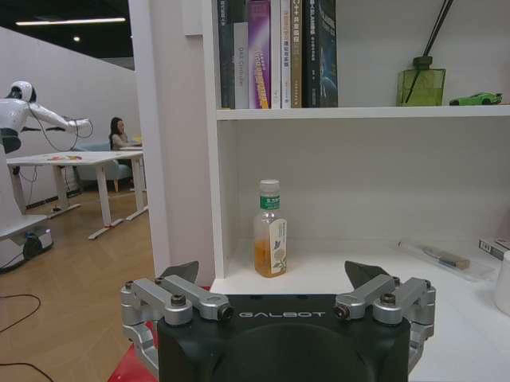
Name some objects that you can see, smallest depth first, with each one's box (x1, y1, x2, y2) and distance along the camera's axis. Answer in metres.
white table: [211, 240, 510, 382]; 0.450 m
green toy car: [449, 92, 503, 106]; 0.512 m
book: [280, 0, 291, 108]; 0.576 m
book: [291, 0, 303, 108]; 0.581 m
book: [270, 0, 281, 109]; 0.589 m
book: [248, 0, 272, 109]; 0.595 m
book: [218, 0, 235, 108]; 0.603 m
book: [304, 0, 338, 107]; 0.615 m
book: [230, 0, 249, 109]; 0.629 m
plastic juice bottle: [254, 180, 287, 278]; 0.635 m
green glass diffuser bottle: [397, 56, 445, 107]; 0.724 m
book: [478, 239, 508, 260]; 0.754 m
white table: [0, 215, 47, 242]; 2.513 m
white table: [7, 150, 147, 240]; 3.086 m
blue armchair: [74, 141, 132, 192]; 4.861 m

